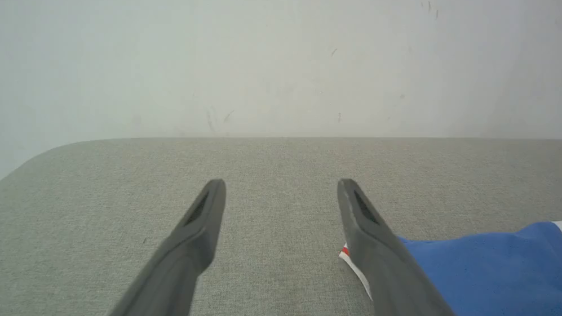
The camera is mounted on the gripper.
Looking at this photo, is the spot at pixel 25,279 or the wall seen at 293,36 farther from where the picture was taken?
a: the spot at pixel 25,279
b: the wall seen at 293,36
b: the wall seen at 293,36
Estimate the real-world distance between the spot at pixel 4,166 and the wall seen at 293,36.
a: 2.04 metres
b: 0.68 metres
c: 1.18 metres
b: 0.68 metres
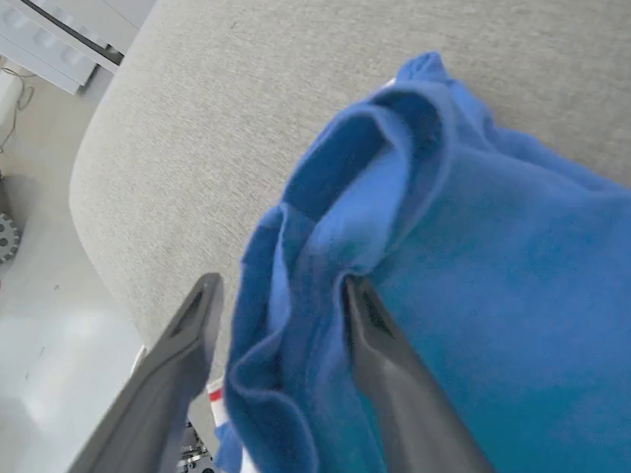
Looking at this photo, is the spot at pixel 452,36 or the spot at pixel 603,26 farther from where the picture was taken?
a: the spot at pixel 452,36
b: the spot at pixel 603,26
a: the spot at pixel 452,36
Estimate the real-world distance between the spot at pixel 275,139 and the spot at pixel 256,192.
a: 0.01 metres
b: 0.02 metres
c: 0.03 metres
c: 0.03 metres
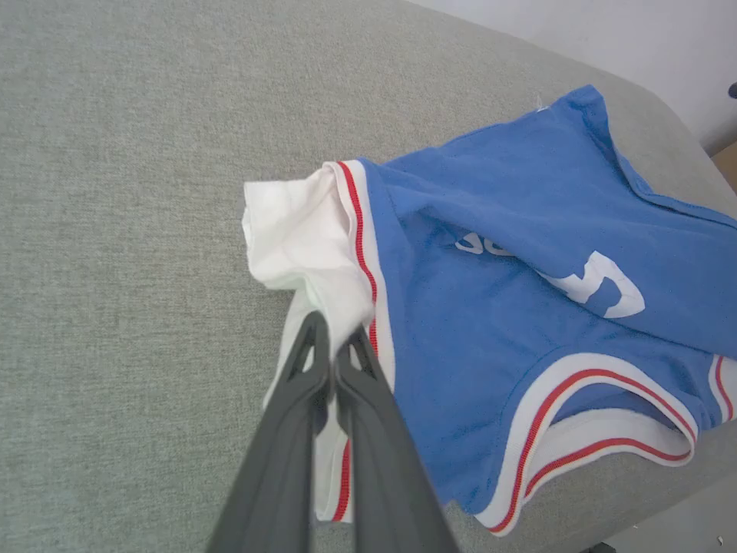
Looking at this photo, is the spot at pixel 684,334 or the white sleeve seen at 302,230 farther from where the picture was taken?
a: the white sleeve seen at 302,230
b: the spot at pixel 684,334
b: the spot at pixel 684,334
Estimate the real-world distance between the spot at pixel 122,109 and the white sleeve seen at 302,230.
a: 0.06 metres
b: 0.03 metres
c: 0.12 metres
c: 0.12 metres
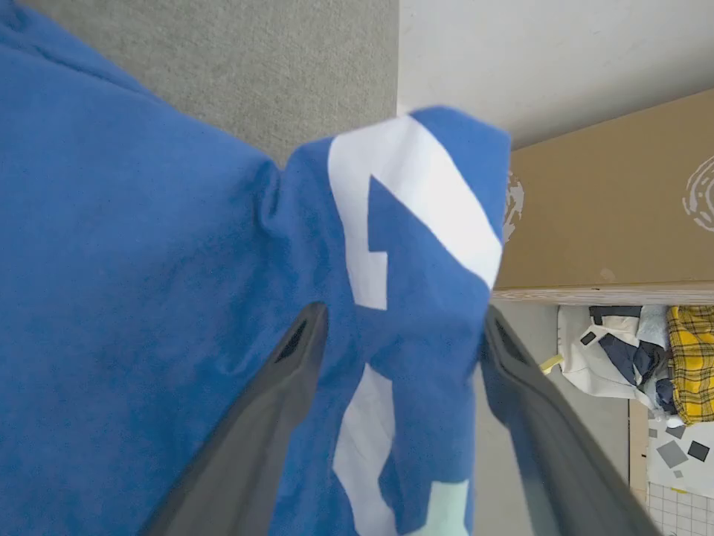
Looking at this photo, is the spot at pixel 586,51 or the spot at pixel 187,94 farther from where the picture was taken?
a: the spot at pixel 187,94
b: the spot at pixel 586,51
b: the spot at pixel 586,51
Estimate the real-world distance between the spot at pixel 274,100 and the spot at pixel 187,94.
a: 0.07 metres
b: 0.03 metres
c: 0.02 metres
b: 0.03 metres
